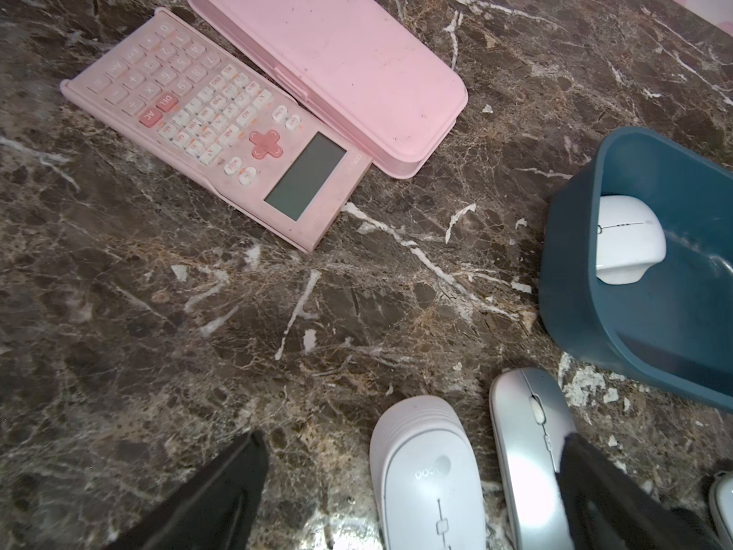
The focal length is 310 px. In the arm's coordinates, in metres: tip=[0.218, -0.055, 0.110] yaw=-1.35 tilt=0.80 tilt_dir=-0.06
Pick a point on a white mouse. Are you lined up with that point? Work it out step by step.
White mouse: pixel (427, 475)
Going straight down, the gripper lands at: (364, 411)
Offset right in the image ~ 0.031 m
Offset up in the image ~ -0.027 m
Image right, in the arm's axes = (cos(yaw), sin(yaw)) = (cos(-1.35), sin(-1.35)) = (0.219, -0.976)
Image up, in the arm's axes = (-sin(yaw), cos(yaw)) = (0.976, 0.219)
Move = offset right * image right + offset up * image up = 0.031 * (0.219, -0.976) + (-0.027) * (0.976, 0.219) = (-0.020, -0.036) m
Target = tip + move = (0.218, -0.055) + (-0.020, -0.036) = (0.198, -0.091) m
Distance to move = sqrt((-0.020)**2 + (-0.036)**2) = 0.041 m
Lined up (within 0.02 m)? 0.041 >= 0.02, so no
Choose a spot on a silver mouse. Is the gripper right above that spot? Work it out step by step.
Silver mouse: pixel (532, 428)
Going straight down, the gripper lands at: (364, 411)
Offset right in the image ~ 0.102 m
Offset up in the image ~ -0.011 m
Image right, in the arm's axes = (cos(yaw), sin(yaw)) = (cos(-1.35), sin(-1.35)) = (0.219, -0.976)
Image up, in the arm's axes = (-sin(yaw), cos(yaw)) = (0.976, 0.219)
Move = offset right * image right + offset up * image up = 0.102 * (0.219, -0.976) + (-0.011) * (0.976, 0.219) = (0.012, -0.102) m
Target = tip + move = (0.218, -0.055) + (0.012, -0.102) = (0.230, -0.157) m
Distance to move = sqrt(0.012**2 + (-0.102)**2) = 0.103 m
Lined up (within 0.02 m)? 0.103 >= 0.02, so no
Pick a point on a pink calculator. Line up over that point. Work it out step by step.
Pink calculator: pixel (209, 124)
Going straight down, the gripper lands at: (364, 411)
Offset right in the image ~ -0.104 m
Offset up in the image ~ 0.158 m
Image right, in the arm's axes = (cos(yaw), sin(yaw)) = (cos(-1.35), sin(-1.35)) = (0.219, -0.976)
Image up, in the arm's axes = (-sin(yaw), cos(yaw)) = (0.976, 0.219)
Move = offset right * image right + offset up * image up = -0.104 * (0.219, -0.976) + 0.158 * (0.976, 0.219) = (0.131, 0.136) m
Target = tip + move = (0.218, -0.055) + (0.131, 0.136) = (0.349, 0.081) m
Distance to move = sqrt(0.131**2 + 0.136**2) = 0.189 m
Lined up to begin with (within 0.02 m)? 0.189 >= 0.02, so no
